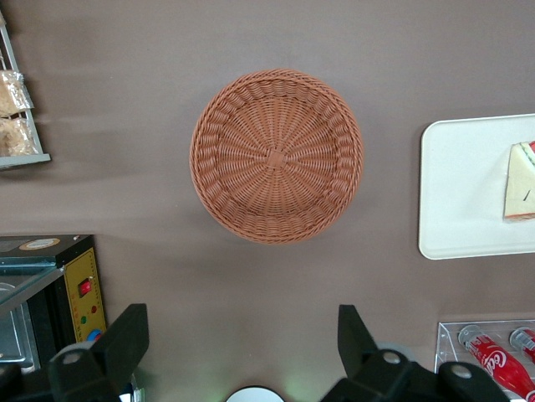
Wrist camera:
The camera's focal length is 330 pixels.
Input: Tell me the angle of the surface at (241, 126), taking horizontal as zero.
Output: about 2 deg
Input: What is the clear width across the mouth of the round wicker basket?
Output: about 27 centimetres
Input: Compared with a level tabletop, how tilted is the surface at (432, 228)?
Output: about 0 deg
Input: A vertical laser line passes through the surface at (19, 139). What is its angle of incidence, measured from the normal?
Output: about 17 deg
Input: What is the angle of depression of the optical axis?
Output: about 78 deg
